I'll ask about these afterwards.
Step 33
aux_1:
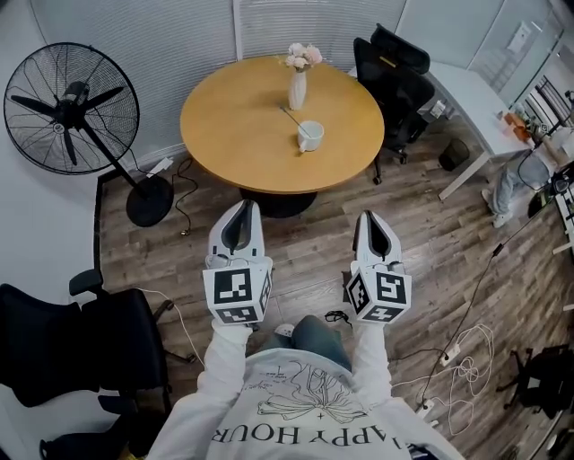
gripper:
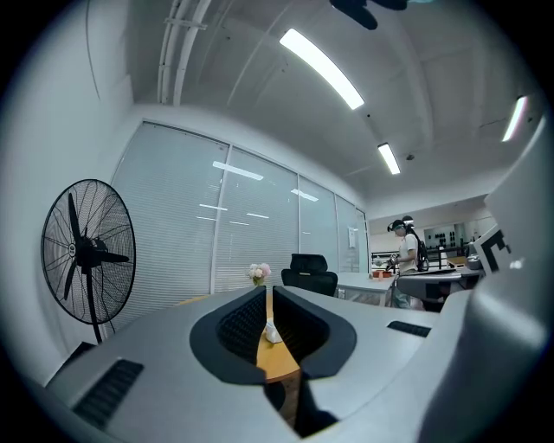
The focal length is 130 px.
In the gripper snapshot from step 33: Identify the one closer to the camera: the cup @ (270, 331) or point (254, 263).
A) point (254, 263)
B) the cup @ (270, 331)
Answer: B
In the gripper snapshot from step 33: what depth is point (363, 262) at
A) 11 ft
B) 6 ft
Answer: A
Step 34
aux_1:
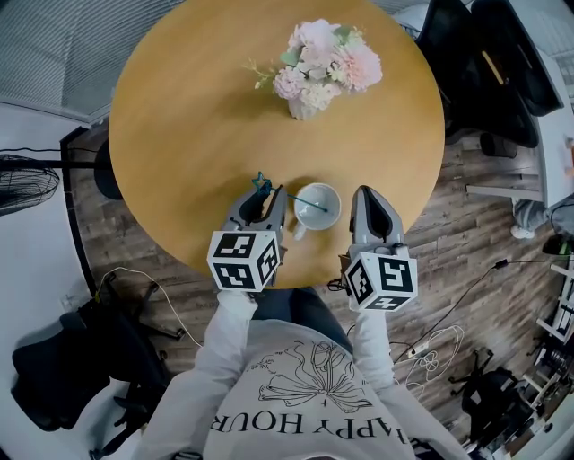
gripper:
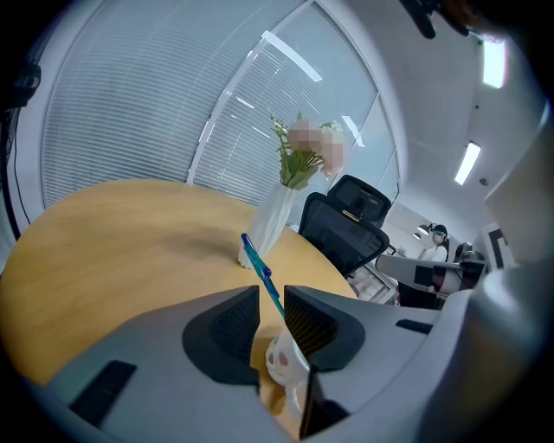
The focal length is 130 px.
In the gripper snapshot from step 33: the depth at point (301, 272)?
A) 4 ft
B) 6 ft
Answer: A
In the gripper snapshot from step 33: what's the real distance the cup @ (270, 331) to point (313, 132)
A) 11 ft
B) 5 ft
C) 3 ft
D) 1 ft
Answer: A
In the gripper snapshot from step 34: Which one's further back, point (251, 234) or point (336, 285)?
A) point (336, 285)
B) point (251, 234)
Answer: A
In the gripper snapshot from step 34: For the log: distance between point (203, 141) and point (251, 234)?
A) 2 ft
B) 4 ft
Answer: A
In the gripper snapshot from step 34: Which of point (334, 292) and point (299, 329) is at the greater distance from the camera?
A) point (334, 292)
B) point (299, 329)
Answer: A
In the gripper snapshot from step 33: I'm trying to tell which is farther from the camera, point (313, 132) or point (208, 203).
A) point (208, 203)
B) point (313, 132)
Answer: B
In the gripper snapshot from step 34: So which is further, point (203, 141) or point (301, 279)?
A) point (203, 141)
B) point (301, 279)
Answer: A
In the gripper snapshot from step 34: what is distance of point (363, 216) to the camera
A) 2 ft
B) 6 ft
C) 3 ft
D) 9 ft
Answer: A
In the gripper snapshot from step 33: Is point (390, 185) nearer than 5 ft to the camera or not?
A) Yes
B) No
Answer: B
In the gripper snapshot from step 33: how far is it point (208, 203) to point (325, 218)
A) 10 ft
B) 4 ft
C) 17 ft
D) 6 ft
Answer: D
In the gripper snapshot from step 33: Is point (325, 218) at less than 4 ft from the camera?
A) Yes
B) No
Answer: B
